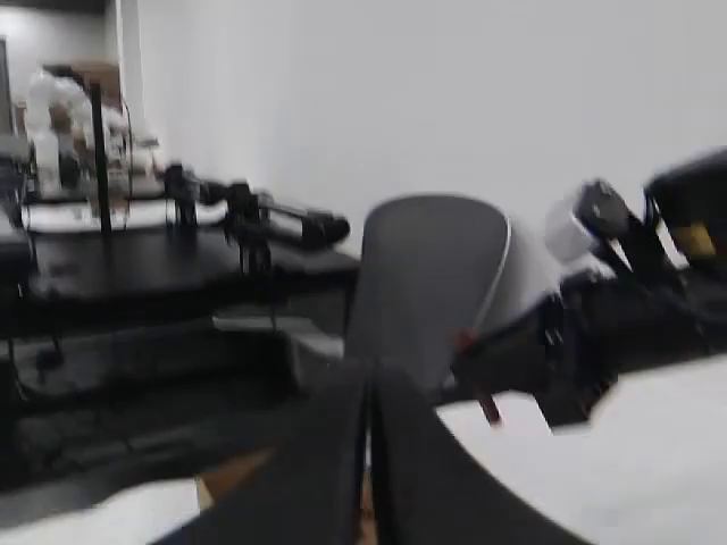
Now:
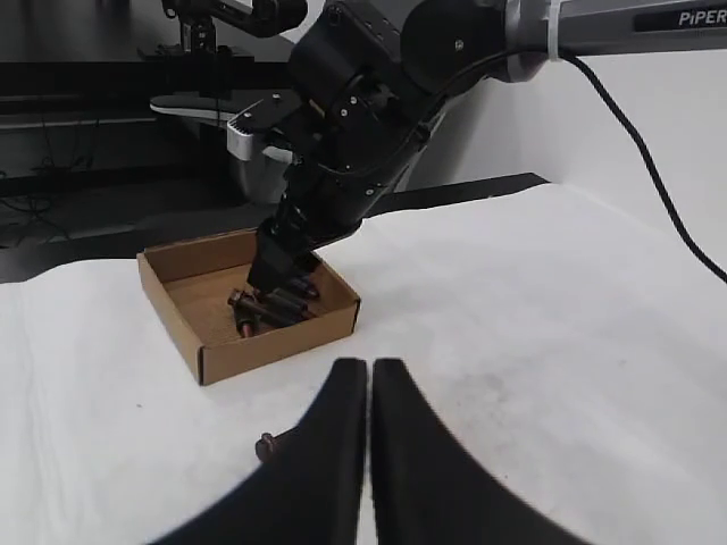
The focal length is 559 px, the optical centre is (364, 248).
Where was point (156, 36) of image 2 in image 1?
[219, 263]
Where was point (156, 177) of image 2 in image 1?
[213, 382]
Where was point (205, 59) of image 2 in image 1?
[261, 276]
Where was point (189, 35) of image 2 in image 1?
[247, 260]
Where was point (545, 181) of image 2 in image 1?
hidden
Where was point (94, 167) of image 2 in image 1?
[157, 376]
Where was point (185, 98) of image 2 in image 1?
[243, 312]
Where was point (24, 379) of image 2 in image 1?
out of view
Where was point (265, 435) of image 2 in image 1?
out of view
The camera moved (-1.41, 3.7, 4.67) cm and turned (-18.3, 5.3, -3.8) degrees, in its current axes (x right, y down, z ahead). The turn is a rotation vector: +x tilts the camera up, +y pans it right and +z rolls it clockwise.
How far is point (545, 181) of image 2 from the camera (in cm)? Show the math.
Match in image 1: hidden, so can't triangulate
Estimated depth: about 94.1 cm
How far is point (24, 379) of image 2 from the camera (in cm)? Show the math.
Match in image 1: out of view, so can't triangulate
Estimated depth: about 42.5 cm
